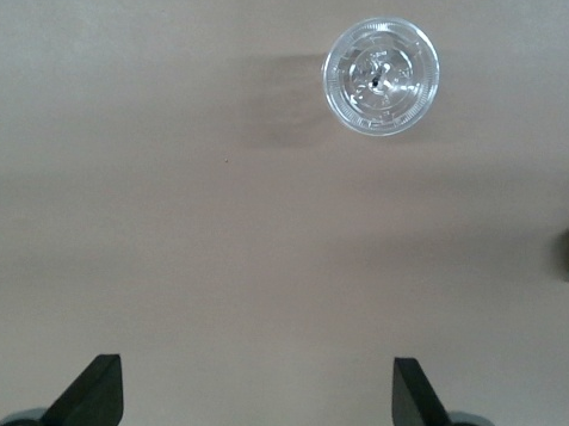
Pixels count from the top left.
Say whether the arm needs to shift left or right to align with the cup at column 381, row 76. Right
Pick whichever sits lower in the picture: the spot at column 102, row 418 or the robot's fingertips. The spot at column 102, row 418
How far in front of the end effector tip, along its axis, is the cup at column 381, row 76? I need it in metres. Approx. 0.245 m
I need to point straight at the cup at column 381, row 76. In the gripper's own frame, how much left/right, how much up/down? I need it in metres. Right 0.088 m / up 0.138 m
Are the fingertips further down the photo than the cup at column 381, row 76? Yes
